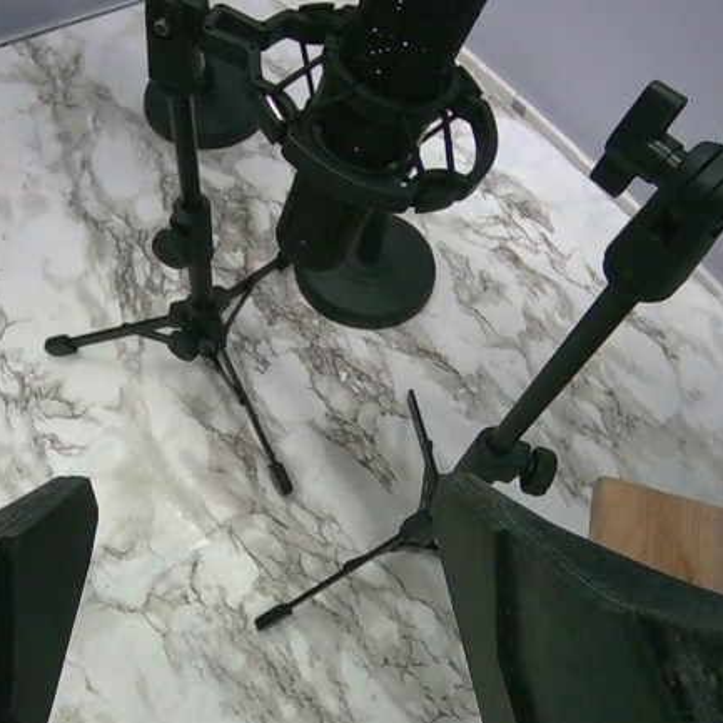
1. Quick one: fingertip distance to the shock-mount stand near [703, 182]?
12.3 cm
